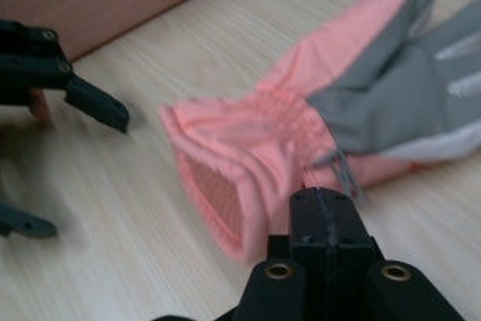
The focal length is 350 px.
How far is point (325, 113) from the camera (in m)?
0.16
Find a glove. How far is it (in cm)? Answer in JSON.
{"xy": [377, 103], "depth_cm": 16.6}
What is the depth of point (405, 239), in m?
0.17
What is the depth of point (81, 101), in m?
0.22
